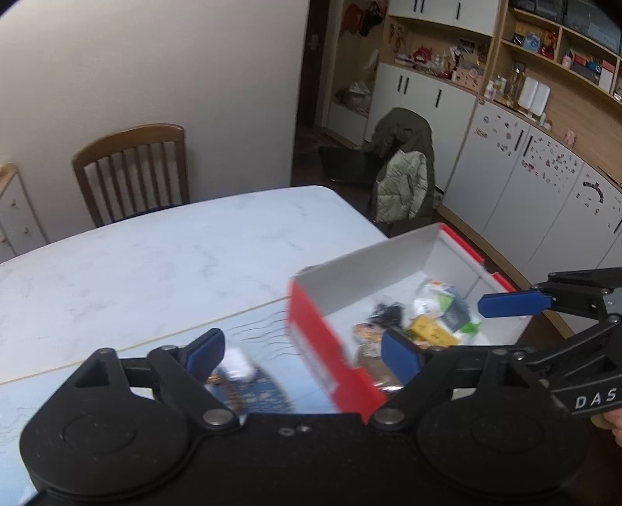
Compute the depth of the point at x=234, y=268 in camera coordinates.
=> 46.2 cm.
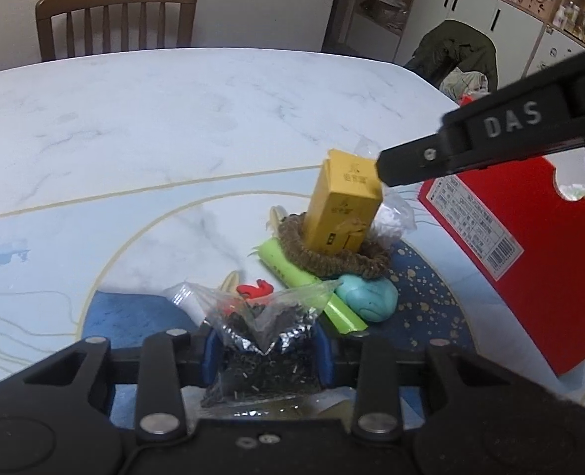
Compute the depth of the point at x=422, y=238 in camera coordinates.
=> 29.0 cm.
